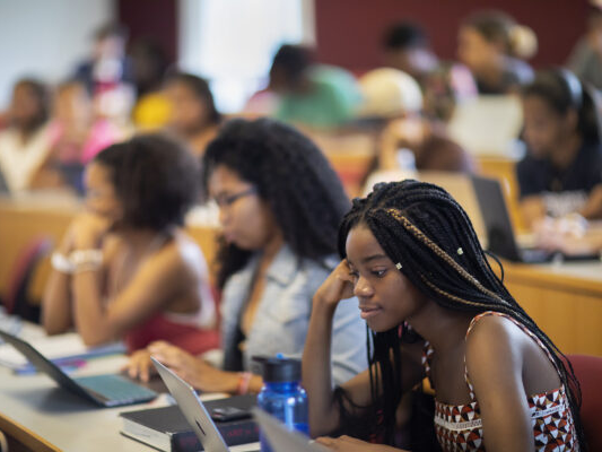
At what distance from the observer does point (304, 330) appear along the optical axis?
6.53 feet

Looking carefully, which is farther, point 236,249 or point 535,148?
point 535,148

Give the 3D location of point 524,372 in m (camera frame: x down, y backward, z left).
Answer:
(0.22, -1.31, -0.33)

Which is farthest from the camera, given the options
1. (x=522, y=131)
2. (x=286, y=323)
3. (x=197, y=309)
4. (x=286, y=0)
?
(x=286, y=0)

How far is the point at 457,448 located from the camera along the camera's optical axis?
1403 millimetres

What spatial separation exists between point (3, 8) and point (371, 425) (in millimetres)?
9995

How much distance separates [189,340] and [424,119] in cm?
198

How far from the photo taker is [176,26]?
1083 centimetres

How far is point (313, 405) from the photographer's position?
167cm

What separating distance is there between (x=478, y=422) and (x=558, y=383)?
136 mm

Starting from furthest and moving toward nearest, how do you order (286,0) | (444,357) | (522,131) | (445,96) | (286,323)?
(286,0) → (445,96) → (522,131) → (286,323) → (444,357)

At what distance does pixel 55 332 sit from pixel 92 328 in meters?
0.34

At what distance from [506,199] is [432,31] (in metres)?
6.14

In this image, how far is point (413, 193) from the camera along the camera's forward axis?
1.43 meters

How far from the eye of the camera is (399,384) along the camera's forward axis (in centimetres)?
163

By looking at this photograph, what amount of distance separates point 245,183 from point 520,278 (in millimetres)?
1062

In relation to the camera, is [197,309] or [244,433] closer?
[244,433]

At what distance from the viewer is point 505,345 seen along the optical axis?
1.28 meters

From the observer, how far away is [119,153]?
104 inches

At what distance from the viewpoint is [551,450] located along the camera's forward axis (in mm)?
1339

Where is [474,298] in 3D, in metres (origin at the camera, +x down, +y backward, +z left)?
(0.11, -1.37, -0.27)

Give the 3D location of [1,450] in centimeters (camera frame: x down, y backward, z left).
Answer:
(41, -160, 55)

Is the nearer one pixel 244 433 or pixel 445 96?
pixel 244 433
